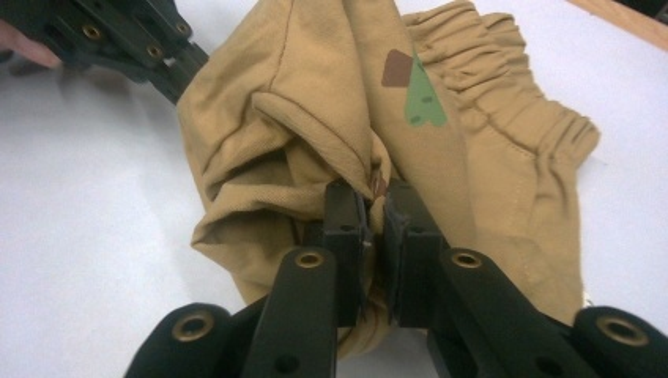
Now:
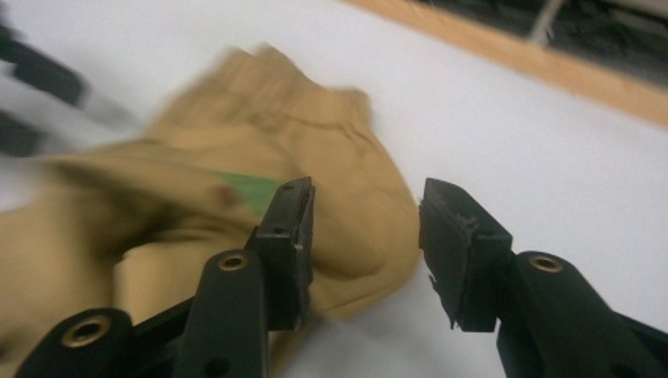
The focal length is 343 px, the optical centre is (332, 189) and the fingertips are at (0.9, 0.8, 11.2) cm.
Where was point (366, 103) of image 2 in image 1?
[592, 144]
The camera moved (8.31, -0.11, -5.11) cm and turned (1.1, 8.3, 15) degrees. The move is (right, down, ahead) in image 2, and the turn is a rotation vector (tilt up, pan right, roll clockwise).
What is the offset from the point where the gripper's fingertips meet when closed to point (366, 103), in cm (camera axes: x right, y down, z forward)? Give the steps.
Same point in image 1: (592, 144)
Lens distortion: small
With the camera's turn undone = (592, 144) rotated by (-1.1, -8.3, -15) degrees = (504, 101)
Disparity in x = 504 - 366 = 138 px
Pixels from centre = 504 - 332 = 172 px
Depth = (focal length · move right - pixels from centre · move ahead) / disparity = (343 · 8.31 - 172 · (-5.11)) / 138 = (2850.33 - (-878.92)) / 138 = 3729.25 / 138 = 27.0 cm
Right of the camera = (x - centre x) · depth / focal length = (366 - 332) · 27.0 / 343 = 2.7 cm
Down from the camera = (y - centre y) · depth / focal length = (103 - 189) · 27.0 / 343 = -6.8 cm
From the fingertips = (right, down, depth) - fingertips = (2.7, -6.8, 27.0) - (0.9, 0.8, 11.2) = (1.8, -7.6, 15.8) cm
Between the fingers? no
